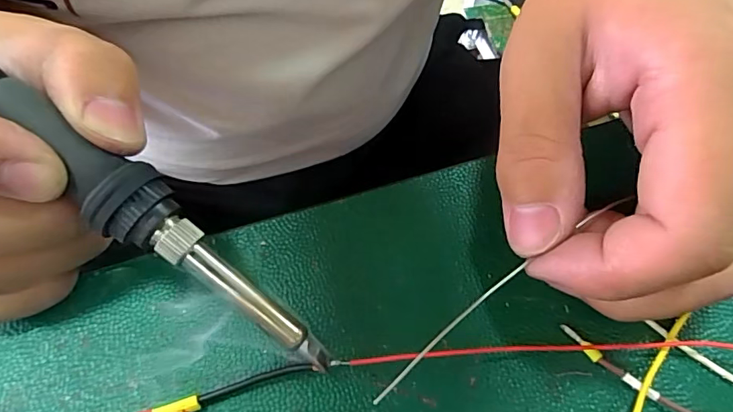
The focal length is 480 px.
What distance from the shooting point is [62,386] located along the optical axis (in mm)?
151

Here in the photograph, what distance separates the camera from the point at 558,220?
12.1 centimetres

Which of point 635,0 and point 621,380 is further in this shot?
point 621,380

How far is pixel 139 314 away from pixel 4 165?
0.201 feet

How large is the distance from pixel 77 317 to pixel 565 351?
0.509 feet

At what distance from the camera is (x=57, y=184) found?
12.7 cm

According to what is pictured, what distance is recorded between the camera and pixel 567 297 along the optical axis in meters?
0.152

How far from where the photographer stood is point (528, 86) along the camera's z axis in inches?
5.07

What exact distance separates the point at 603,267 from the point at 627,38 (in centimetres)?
5.5

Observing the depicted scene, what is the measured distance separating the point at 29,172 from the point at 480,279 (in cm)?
13.0

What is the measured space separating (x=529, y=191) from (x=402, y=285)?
0.057m

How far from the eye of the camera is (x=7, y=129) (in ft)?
0.394

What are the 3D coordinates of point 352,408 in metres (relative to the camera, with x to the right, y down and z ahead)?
(-0.004, 0.060, 0.143)

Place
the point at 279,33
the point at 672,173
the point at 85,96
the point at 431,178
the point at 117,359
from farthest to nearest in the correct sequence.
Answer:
the point at 279,33
the point at 431,178
the point at 117,359
the point at 85,96
the point at 672,173

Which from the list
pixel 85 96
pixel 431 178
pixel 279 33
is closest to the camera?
pixel 85 96

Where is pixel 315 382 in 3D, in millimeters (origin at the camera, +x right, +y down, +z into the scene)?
(-15, 54, 147)

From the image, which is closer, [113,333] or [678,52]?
[678,52]

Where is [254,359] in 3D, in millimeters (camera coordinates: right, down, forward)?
(-34, 47, 151)

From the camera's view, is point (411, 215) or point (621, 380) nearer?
point (621, 380)

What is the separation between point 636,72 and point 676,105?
15 mm

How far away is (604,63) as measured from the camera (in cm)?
12.2

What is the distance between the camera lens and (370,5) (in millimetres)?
278

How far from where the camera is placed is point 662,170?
0.334 ft
